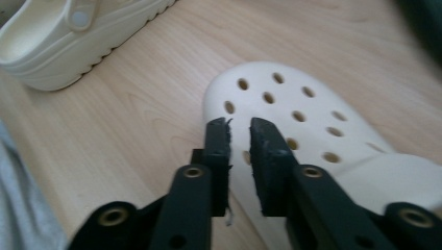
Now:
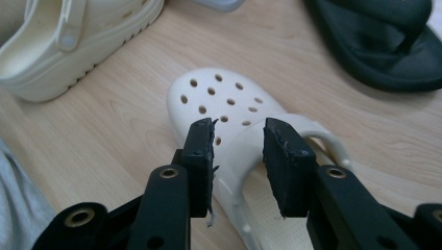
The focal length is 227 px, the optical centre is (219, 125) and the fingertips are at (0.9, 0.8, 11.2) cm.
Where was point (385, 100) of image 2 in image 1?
out of view
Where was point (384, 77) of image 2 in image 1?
out of view
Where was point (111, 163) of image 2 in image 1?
[128, 173]
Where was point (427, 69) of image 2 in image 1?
out of view
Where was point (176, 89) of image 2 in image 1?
[219, 90]
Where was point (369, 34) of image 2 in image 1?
out of view
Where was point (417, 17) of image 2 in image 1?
out of view
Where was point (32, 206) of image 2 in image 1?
[38, 218]
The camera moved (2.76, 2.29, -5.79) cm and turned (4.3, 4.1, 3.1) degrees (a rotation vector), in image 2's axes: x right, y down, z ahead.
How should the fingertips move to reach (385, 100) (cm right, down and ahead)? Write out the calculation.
Same point in image 1: out of view, so can't triangulate
Depth: about 24.6 cm
Right of the camera = (x - centre x) * depth / focal length = (385 - 219) * 24.6 / 227 = 18.0 cm
Down from the camera = (y - centre y) * depth / focal length = (100 - 125) * 24.6 / 227 = -2.7 cm
From the fingertips = (right, down, depth) - fingertips = (18.0, -2.7, 24.6) - (0.9, 0.8, 11.2) = (17.1, -3.5, 13.4) cm
Between the fingers? no
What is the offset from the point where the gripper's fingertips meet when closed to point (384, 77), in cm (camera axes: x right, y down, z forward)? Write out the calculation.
Same point in image 1: out of view, so can't triangulate
Depth: about 23.9 cm
Right of the camera = (x - centre x) * depth / focal length = (384 - 219) * 23.9 / 227 = 17.4 cm
Down from the camera = (y - centre y) * depth / focal length = (77 - 125) * 23.9 / 227 = -5.1 cm
From the fingertips = (right, down, depth) - fingertips = (17.4, -5.1, 23.9) - (0.9, 0.8, 11.2) = (16.5, -5.9, 12.7) cm
Between the fingers? no
